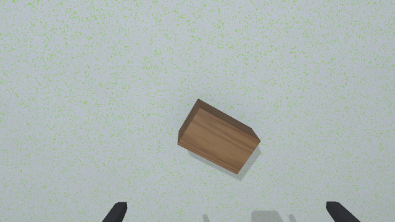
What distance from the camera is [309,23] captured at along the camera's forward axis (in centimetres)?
22.7

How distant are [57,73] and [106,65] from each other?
5.1 cm

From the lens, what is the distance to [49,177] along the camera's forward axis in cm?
26.7

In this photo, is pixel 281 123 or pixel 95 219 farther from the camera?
pixel 95 219

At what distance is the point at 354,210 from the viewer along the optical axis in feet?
0.982

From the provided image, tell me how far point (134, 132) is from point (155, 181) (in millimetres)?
67

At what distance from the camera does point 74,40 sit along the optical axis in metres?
0.223

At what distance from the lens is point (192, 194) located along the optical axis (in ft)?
0.925

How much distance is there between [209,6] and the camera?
21.9 centimetres

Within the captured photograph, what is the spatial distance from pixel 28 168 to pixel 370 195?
42.5 centimetres

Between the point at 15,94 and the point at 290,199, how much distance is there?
1.121 feet

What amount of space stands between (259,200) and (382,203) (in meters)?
0.166

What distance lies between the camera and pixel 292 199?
290 mm

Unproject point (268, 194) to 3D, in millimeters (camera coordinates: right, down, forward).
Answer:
(90, 106, 286)

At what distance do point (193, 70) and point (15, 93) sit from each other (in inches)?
7.42

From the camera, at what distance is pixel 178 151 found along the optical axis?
0.264m

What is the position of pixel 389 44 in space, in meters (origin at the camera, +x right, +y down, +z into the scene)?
(0.201, -0.070, 0.236)

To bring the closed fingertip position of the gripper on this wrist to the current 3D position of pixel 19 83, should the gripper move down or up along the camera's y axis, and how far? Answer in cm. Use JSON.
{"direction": "up", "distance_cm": 7.5}

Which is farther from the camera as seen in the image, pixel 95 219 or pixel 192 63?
pixel 95 219

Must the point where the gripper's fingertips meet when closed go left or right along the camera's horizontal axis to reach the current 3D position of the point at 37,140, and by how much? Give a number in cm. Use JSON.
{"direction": "left", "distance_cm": 19.3}

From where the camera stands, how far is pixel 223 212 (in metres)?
0.292

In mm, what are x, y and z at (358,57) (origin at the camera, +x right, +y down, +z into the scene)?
(171, -57, 239)

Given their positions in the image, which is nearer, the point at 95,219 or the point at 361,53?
the point at 361,53

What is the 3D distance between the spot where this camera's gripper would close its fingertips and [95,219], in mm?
247

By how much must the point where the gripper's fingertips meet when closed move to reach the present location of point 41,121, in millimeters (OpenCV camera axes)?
(-185, -34, 137)
